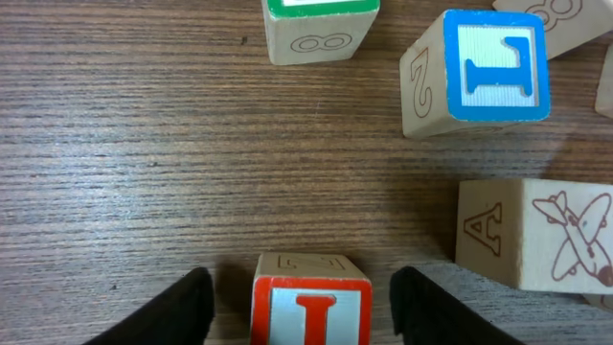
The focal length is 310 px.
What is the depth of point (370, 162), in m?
0.112
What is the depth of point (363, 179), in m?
0.111
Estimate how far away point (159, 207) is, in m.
0.105
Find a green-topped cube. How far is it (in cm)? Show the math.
Pixel: (319, 29)
Endpoints: (265, 32), (367, 32)
Span in pixels = 367 - 265 = 102 px
True span ≈ 3.0 cm
Distance = focal length * true span / span in pixels = 310 * 3.0 / 102 = 9.1 cm
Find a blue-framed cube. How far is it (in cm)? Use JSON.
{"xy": [488, 72], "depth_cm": 8.4}
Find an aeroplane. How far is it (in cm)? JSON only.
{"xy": [536, 235], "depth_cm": 8.4}
